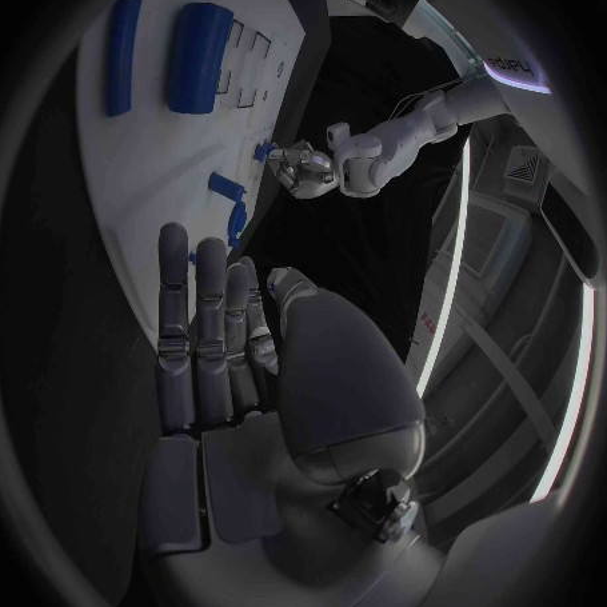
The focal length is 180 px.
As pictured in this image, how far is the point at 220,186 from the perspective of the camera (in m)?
0.159

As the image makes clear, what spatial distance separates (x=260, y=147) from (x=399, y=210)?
96.1cm

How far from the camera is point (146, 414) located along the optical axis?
184mm

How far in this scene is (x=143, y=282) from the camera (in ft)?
0.346

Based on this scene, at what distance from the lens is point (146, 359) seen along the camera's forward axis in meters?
0.165

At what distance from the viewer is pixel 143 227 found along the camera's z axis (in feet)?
0.294

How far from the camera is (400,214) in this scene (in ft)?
3.097

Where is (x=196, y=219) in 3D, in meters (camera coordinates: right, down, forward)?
(-0.111, -0.071, 0.161)

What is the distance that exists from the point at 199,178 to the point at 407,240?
115.1 centimetres

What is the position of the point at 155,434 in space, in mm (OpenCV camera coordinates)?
(-267, 193, 226)

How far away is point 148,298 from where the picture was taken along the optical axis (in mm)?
118

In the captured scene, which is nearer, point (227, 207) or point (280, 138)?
point (227, 207)

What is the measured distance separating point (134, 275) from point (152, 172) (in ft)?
0.211

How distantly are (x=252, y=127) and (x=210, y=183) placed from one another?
4.96 inches

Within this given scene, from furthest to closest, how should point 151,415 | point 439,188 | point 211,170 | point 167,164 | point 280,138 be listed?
point 439,188, point 280,138, point 151,415, point 211,170, point 167,164

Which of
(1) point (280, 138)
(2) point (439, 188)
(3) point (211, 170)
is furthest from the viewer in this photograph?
(2) point (439, 188)

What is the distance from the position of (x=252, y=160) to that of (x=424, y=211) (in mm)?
1234

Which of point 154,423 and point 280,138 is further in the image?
point 280,138

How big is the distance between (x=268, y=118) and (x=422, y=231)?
46.55 inches

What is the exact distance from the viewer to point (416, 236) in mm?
1023

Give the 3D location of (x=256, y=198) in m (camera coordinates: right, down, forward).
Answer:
(-0.124, -0.228, 0.444)

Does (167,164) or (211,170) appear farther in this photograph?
(211,170)

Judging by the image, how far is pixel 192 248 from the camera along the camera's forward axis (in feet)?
0.576
